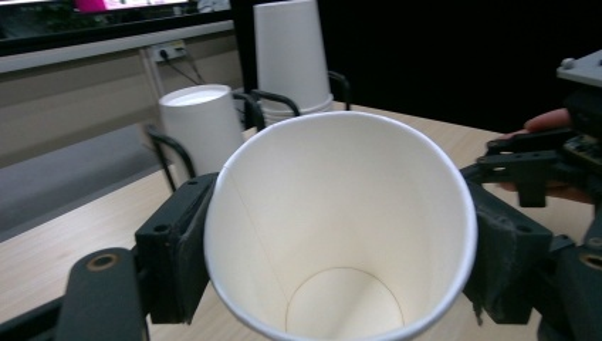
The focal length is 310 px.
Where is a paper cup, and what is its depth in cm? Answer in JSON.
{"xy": [288, 46], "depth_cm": 25.9}
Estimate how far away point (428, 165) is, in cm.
8.2
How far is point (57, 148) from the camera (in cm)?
128.1
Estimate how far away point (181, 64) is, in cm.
162.2
